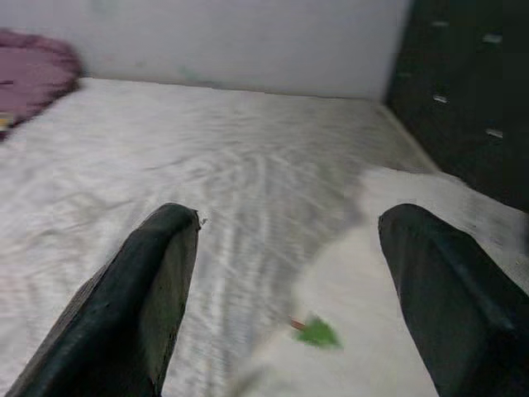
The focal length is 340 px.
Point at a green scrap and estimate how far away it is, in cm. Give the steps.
Pixel: (319, 332)
Edge pixels: (295, 332), (335, 332)
Apparent size = 335 - 295 = 40 px
Actual size ≈ 4.2 cm
Distance = focal length * actual size / apparent size = 340 * 4.2 / 40 = 35.7 cm
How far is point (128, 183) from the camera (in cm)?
79.3
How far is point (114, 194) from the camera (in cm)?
75.1
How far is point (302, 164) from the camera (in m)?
0.917
